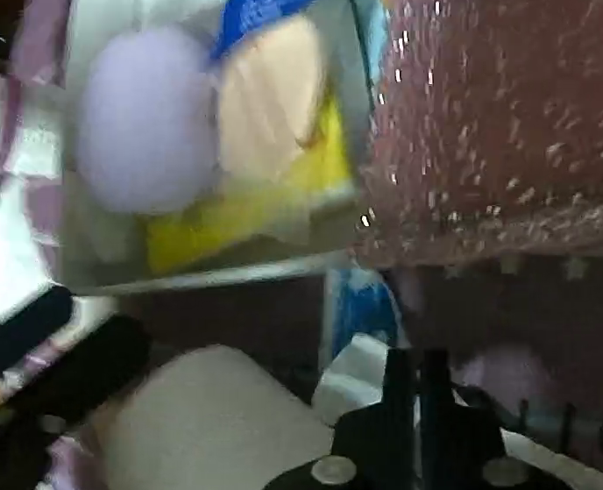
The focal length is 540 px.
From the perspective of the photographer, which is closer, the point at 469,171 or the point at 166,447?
the point at 469,171

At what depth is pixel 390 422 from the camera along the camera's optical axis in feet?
0.318

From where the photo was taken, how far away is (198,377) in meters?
0.142

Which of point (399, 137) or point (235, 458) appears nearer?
point (399, 137)

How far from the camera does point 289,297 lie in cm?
17.2

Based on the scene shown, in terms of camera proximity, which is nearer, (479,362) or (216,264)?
(479,362)

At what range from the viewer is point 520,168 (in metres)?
0.083

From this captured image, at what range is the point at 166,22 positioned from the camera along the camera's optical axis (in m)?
0.236

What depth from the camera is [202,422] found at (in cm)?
13.2

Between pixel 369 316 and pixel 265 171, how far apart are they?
0.049m

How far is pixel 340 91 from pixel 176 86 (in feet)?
0.178

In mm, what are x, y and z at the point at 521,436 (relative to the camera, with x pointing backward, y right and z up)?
(-116, 51, -47)

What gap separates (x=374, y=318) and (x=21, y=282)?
0.971 ft

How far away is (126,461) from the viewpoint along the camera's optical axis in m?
0.133

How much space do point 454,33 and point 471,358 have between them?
0.081m

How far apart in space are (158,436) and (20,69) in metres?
0.428

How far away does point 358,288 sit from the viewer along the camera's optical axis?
0.149 m

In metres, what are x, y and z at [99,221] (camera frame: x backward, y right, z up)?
(-0.194, -0.077, 0.008)

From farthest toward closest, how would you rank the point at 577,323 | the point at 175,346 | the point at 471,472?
the point at 175,346 > the point at 577,323 > the point at 471,472

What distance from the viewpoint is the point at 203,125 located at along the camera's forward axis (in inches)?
6.19

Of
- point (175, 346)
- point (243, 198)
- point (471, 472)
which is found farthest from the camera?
point (175, 346)

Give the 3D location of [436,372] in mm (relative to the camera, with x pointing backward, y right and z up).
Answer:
(-109, 28, -27)

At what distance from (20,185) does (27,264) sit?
0.080 meters
